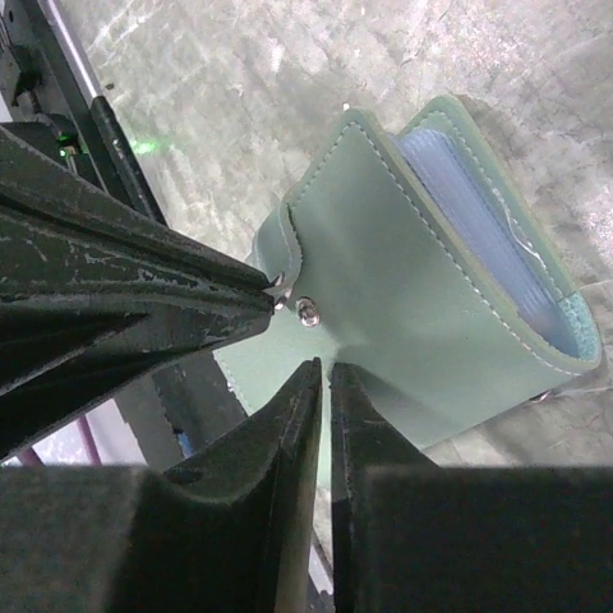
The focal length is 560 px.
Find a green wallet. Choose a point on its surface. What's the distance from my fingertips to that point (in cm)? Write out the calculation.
Where the fingertips would meet: at (325, 373), depth ≈ 14.9 cm
Green wallet: at (402, 309), depth ≈ 13.2 cm
Ahead = object depth − fingertip depth = 13.2 − 14.9 = -1.7 cm
Right of the fingertips ≈ 1.9 cm
Down from the fingertips ≈ -1.7 cm
Total distance = √(ahead² + right² + down²) = √((-1.7)² + 1.9² + (-1.7)²) = 3.1 cm
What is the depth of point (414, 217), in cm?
12.1
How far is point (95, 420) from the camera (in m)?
0.378
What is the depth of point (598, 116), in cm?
11.6
